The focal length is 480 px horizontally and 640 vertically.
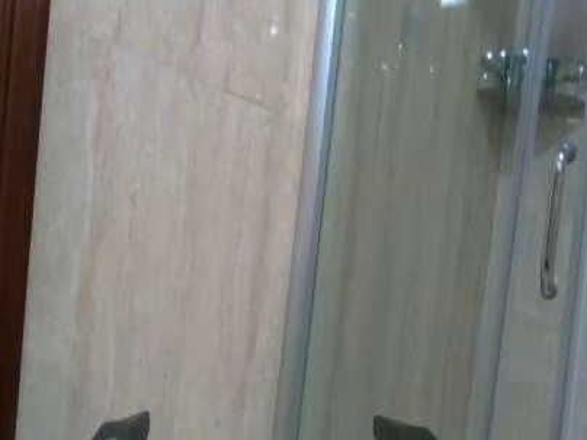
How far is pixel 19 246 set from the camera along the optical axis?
1.867 ft

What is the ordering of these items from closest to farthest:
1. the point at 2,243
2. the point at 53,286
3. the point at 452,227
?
the point at 2,243
the point at 53,286
the point at 452,227

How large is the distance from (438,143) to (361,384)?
32.9 centimetres

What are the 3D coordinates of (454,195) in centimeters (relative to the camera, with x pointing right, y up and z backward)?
(24.3, 2.7, -76.1)

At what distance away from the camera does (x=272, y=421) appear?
0.93m

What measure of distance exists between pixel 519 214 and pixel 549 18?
0.20 m

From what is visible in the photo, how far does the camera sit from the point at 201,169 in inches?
30.97

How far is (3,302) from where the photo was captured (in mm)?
558

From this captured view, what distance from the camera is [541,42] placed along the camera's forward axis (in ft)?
2.29

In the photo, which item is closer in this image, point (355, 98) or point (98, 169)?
point (98, 169)

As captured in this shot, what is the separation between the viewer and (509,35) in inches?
28.82

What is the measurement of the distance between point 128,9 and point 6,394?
44.0cm

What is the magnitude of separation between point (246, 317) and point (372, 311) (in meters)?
0.23

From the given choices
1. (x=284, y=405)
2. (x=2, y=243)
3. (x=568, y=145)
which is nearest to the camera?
(x=2, y=243)

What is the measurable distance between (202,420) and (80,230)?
33.4cm

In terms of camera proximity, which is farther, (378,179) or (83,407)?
(378,179)

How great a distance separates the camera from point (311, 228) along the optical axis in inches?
36.74

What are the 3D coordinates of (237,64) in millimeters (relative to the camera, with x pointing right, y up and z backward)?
(-100, 202, -833)

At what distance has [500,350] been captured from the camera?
2.246 ft

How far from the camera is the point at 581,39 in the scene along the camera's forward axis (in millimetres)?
683

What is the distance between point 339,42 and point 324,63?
1.56 inches

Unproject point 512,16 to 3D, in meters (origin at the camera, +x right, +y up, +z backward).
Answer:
(0.308, 0.216, -0.732)

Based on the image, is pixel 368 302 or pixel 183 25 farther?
pixel 368 302
